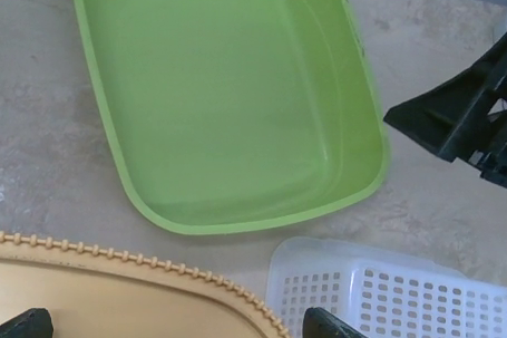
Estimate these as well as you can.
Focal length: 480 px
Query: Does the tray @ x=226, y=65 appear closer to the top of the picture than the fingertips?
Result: yes
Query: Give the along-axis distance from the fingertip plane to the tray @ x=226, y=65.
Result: approx. 42.4 cm
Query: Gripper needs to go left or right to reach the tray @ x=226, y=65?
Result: right
